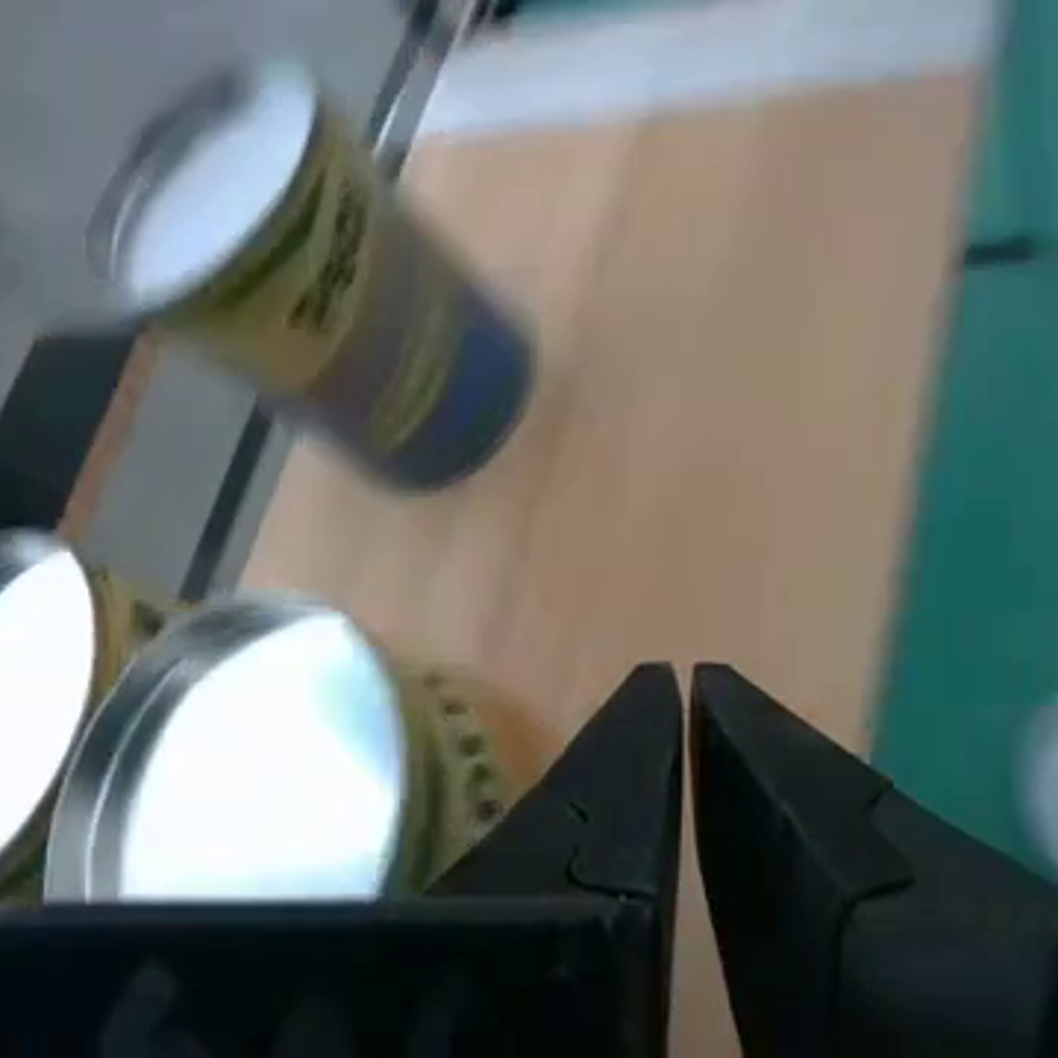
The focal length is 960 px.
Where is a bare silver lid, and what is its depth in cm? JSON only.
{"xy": [239, 777], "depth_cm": 13.9}
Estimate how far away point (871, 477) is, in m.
0.22
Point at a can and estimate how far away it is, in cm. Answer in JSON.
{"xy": [265, 248], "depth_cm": 19.5}
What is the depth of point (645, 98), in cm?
29.9
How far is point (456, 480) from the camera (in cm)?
27.1
